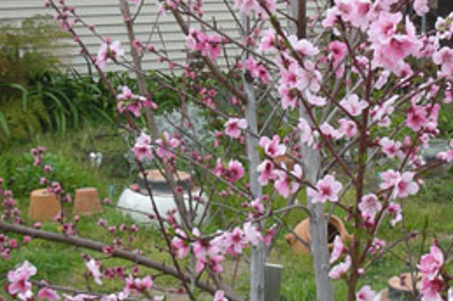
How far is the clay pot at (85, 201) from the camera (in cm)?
478.9
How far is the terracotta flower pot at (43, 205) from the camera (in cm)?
471.5
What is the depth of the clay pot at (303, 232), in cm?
431.2
